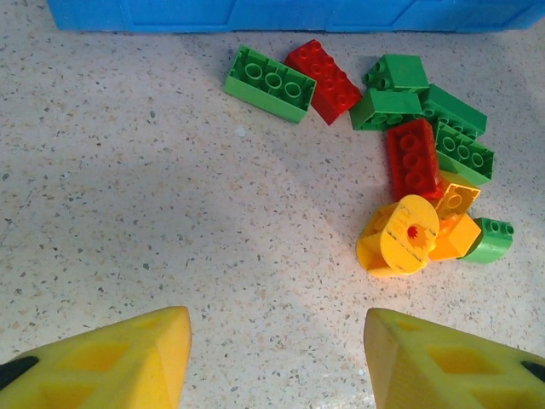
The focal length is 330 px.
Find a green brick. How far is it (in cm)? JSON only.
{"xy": [260, 81], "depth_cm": 24.7}
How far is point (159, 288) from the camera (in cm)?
20.4
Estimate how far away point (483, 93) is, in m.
0.353
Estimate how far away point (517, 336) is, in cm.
28.0
